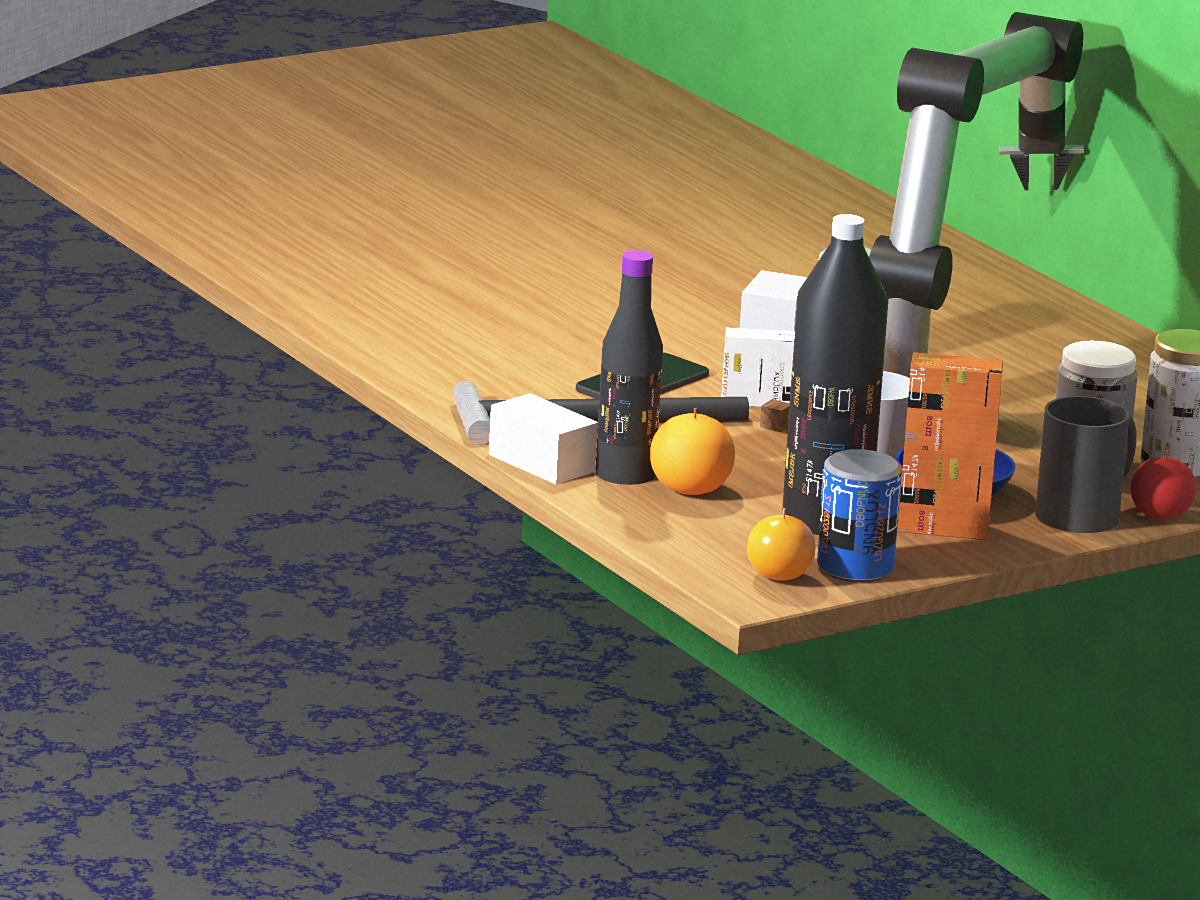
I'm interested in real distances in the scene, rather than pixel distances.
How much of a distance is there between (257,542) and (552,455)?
1750 mm

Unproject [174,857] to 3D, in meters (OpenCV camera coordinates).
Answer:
(-0.492, 0.472, 5.699)

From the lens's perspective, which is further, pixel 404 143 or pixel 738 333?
pixel 404 143

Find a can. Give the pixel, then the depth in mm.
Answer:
(859, 515), 4660 mm

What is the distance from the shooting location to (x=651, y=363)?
484.7 centimetres

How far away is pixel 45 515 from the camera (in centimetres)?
662.0

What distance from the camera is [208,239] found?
549.6 centimetres

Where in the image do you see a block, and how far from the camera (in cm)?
(543, 438), 487.8 cm

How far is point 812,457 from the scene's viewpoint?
4767 millimetres

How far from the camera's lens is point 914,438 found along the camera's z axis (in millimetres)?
4772

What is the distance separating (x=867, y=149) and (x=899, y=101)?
76.8 centimetres

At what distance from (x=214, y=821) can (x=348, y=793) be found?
0.179 m

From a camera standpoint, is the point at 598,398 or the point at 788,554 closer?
the point at 788,554

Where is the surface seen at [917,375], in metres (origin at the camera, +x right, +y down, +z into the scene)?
(0.306, -0.072, 4.748)

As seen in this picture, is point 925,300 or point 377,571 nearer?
point 925,300

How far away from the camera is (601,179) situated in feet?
18.895

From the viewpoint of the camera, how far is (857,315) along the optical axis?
470.9 cm

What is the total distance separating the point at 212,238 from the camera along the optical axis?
550.0 centimetres

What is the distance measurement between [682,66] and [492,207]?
21.27 inches
